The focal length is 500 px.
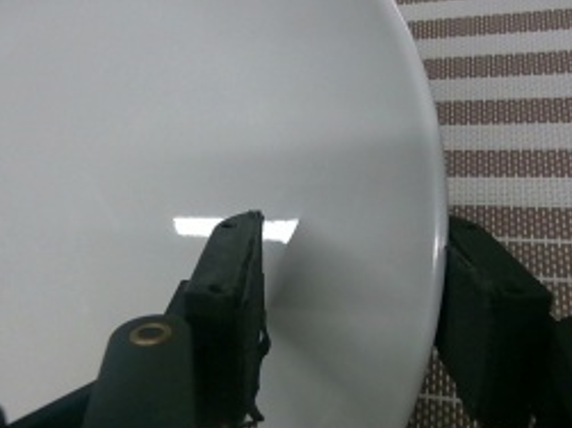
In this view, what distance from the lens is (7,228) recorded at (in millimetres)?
148

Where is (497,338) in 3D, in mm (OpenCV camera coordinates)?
(30, 17, 68)

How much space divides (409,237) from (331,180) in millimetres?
20

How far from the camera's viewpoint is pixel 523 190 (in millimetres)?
162

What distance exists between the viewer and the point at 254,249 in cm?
8.4

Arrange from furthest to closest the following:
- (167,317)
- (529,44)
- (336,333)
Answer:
(529,44), (336,333), (167,317)

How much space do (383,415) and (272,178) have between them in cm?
5.4

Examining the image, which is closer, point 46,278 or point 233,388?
point 233,388

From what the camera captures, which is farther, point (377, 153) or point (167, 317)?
point (377, 153)

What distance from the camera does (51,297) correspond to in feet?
0.45

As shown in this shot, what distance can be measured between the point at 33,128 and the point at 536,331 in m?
0.15

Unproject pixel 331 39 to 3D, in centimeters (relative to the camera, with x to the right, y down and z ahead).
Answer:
(0.9, -3.5, 9.8)

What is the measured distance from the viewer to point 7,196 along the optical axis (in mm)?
151

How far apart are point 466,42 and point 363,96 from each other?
12.7cm

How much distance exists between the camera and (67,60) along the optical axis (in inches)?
5.86

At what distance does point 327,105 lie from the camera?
0.10 metres

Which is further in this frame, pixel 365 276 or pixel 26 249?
pixel 26 249

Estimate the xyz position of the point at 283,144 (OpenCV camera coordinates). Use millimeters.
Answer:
(0, -15, 108)

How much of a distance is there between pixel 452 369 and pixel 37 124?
0.14m

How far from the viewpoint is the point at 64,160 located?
145mm

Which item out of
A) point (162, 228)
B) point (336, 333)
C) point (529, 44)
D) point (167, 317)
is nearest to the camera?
point (167, 317)

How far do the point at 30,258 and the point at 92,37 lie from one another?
66 millimetres

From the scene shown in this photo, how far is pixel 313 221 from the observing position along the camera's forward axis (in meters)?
0.10
